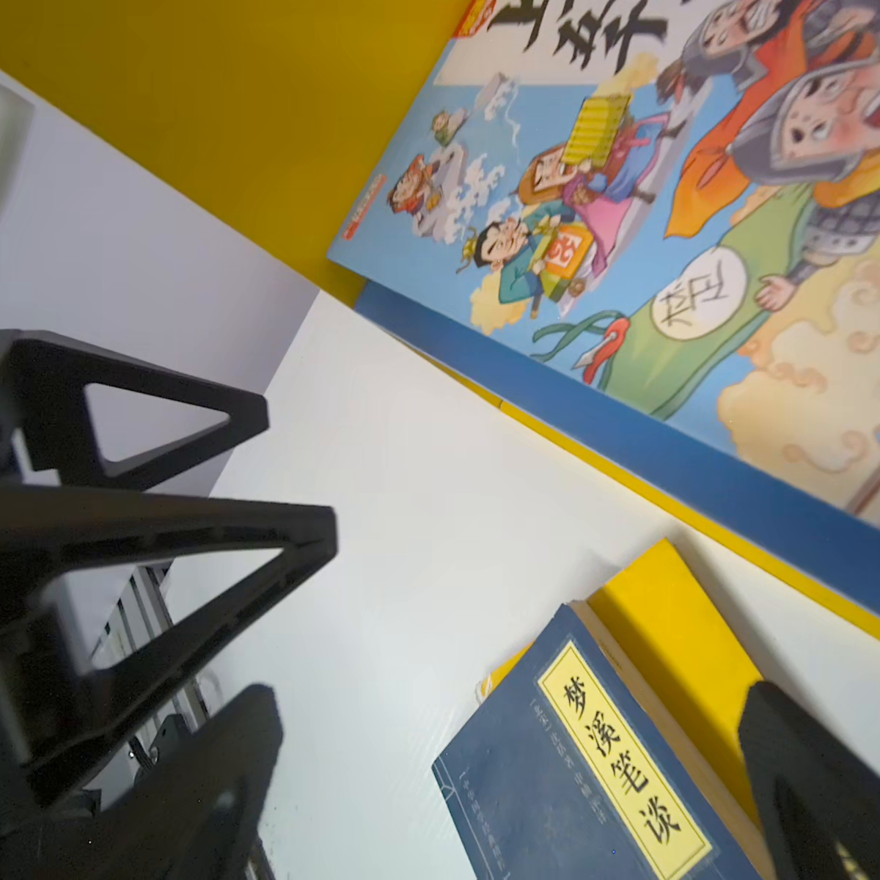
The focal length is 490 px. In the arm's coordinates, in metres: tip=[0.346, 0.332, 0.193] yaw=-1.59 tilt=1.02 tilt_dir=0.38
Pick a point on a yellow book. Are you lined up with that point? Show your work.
Yellow book: at (674, 633)
Going straight down, the gripper lands at: (708, 698)
Error right in the picture ≈ -0.012 m
Error up in the picture ≈ 0.027 m
Picture right, in the arm's axes = (cos(yaw), sin(yaw)) = (cos(-1.59), sin(-1.59)) = (-0.019, -1.000)
Picture up, in the arm's axes = (-sin(yaw), cos(yaw)) = (1.000, -0.019)
Move = error right · picture right + error up · picture up = -0.012 · (-0.019, -1.000) + 0.027 · (1.000, -0.019) = (0.027, 0.011) m
Target = tip + move = (0.346, 0.332) + (0.027, 0.011) = (0.373, 0.343) m
Distance to move = √(0.027² + 0.011²) = 0.029 m
Lined up (within 0.02 m)? 0.029 ≥ 0.02, so no
